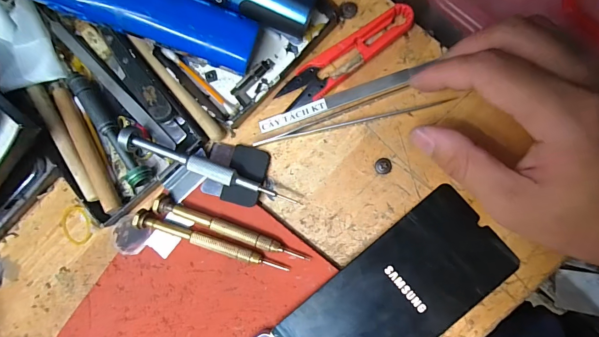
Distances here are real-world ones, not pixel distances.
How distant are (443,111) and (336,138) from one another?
0.233ft

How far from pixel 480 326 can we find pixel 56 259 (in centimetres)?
30.4

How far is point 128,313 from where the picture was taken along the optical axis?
0.25 meters

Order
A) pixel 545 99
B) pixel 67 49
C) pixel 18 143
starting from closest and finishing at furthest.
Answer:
pixel 545 99 < pixel 18 143 < pixel 67 49

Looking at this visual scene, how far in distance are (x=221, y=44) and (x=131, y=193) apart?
129 mm

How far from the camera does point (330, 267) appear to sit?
0.23m

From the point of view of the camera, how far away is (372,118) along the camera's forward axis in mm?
230

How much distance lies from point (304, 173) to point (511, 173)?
0.12 m

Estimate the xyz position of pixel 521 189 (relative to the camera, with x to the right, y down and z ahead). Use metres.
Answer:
(0.108, 0.010, 0.166)

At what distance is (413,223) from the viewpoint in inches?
8.74

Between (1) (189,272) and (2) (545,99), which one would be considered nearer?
(2) (545,99)

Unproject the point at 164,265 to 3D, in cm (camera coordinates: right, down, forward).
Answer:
(-9.7, 6.9, 24.7)

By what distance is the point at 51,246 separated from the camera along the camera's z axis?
0.27 m

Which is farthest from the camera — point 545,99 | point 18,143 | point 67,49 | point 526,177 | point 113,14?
point 67,49

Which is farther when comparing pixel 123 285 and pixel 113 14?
pixel 123 285

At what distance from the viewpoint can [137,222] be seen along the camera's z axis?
0.779 ft

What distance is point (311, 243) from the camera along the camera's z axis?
0.23 m

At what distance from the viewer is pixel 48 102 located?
253 mm

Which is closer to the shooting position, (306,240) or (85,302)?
(306,240)

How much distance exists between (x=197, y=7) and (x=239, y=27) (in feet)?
0.09

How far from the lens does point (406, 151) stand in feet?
0.74

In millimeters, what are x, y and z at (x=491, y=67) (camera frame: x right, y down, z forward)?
(89, -47, 158)

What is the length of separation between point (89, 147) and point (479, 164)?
25.6cm
